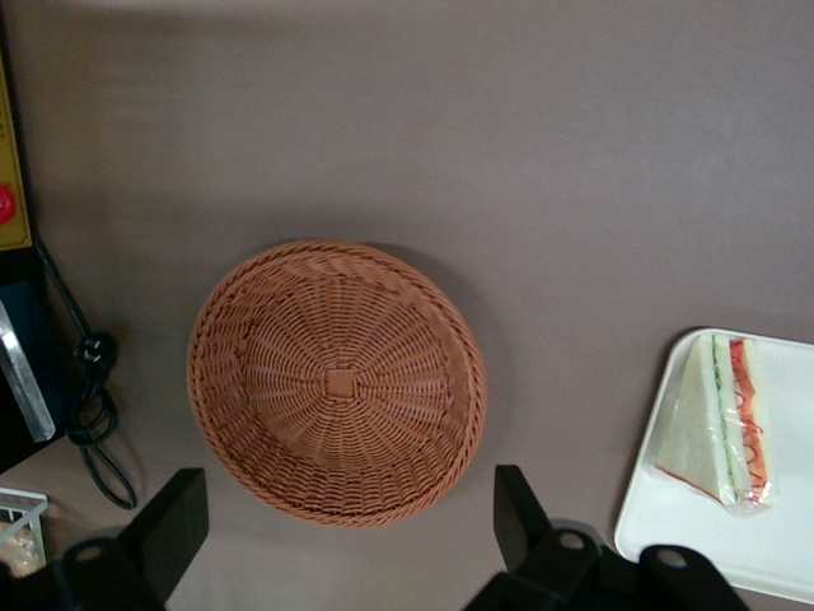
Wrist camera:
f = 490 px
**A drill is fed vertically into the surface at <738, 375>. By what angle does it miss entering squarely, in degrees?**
about 52°

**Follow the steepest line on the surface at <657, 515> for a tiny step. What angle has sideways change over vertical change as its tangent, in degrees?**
about 90°

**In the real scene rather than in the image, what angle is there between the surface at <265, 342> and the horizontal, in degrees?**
about 1°

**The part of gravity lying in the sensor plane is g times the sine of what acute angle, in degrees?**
about 18°

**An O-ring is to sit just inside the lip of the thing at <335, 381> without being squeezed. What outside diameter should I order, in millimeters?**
about 273 millimeters

